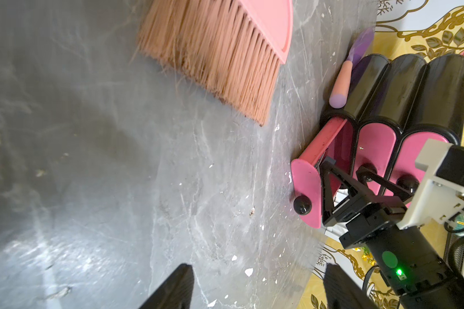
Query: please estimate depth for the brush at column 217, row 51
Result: approx. 12.6 centimeters
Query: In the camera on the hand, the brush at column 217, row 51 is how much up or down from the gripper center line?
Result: 9.5 centimeters up
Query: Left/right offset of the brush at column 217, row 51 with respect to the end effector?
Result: 2.5 centimeters to the left
